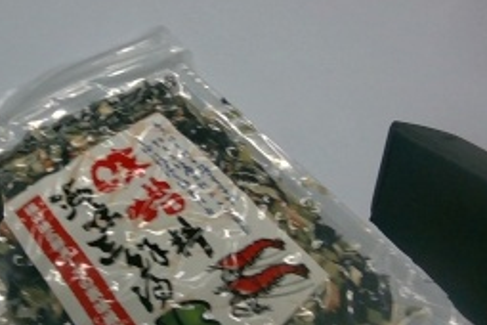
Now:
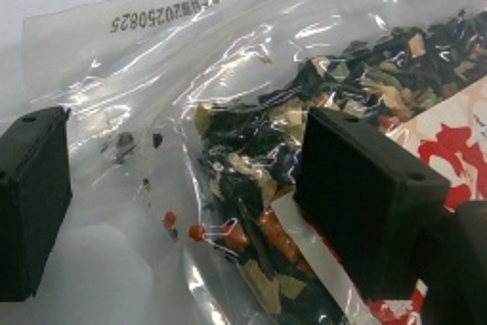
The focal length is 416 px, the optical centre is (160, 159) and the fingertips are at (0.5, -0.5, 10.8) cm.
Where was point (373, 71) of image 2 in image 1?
[69, 129]
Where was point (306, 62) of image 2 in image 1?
[28, 133]
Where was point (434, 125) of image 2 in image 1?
[105, 150]
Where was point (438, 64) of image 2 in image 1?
[118, 116]
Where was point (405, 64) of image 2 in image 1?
[95, 120]
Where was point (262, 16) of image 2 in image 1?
[7, 116]
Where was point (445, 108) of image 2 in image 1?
[115, 139]
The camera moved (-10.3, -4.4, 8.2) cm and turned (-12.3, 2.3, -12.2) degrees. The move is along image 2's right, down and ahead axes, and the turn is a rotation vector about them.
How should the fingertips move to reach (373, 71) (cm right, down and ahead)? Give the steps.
In image 1: (69, 129)
Lens distortion: small
With the camera's turn undone = (69, 129) rotated by (12.3, -2.3, 12.2) degrees = (66, 14)
Parallax in x = 66 - 373 = -307 px
Pixels from centre = 66 - 160 = -94 px
Depth = (focal length * move right - pixels from centre * move ahead) / parallax = (416 * (-10.3) - (-94) * 8.2) / (-307) = (-4284.8 - (-770.8)) / (-307) = -3514 / (-307) = 11.4 cm
Right of the camera = (x - centre x) * depth / focal length = (373 - 160) * 11.4 / 416 = 5.8 cm
Down from the camera = (y - centre y) * depth / focal length = (71 - 159) * 11.4 / 416 = -2.4 cm
From the fingertips = (right, down, depth) - fingertips = (5.8, -2.4, 11.4) - (0.5, -0.5, 10.8) = (5.3, -1.9, 0.6) cm
Is that point where the fingertips would close? no
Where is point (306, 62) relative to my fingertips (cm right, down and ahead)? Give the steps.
In image 1: (28, 133)
Lens distortion: small
With the camera's turn undone = (28, 133) rotated by (12.3, -2.3, 12.2) degrees = (22, 9)
Parallax in x = 22 - 306 = -284 px
Pixels from centre = 22 - 160 = -138 px
Depth = (focal length * move right - pixels from centre * move ahead) / parallax = (416 * (-10.3) - (-138) * 8.2) / (-284) = (-4284.8 - (-1131.6)) / (-284) = -3153.2 / (-284) = 11.1 cm
Right of the camera = (x - centre x) * depth / focal length = (306 - 160) * 11.1 / 416 = 3.9 cm
Down from the camera = (y - centre y) * depth / focal length = (62 - 159) * 11.1 / 416 = -2.6 cm
From the fingertips = (right, down, depth) - fingertips = (3.9, -2.6, 11.1) - (0.5, -0.5, 10.8) = (3.4, -2.1, 0.3) cm
Is that point where the fingertips would close? no
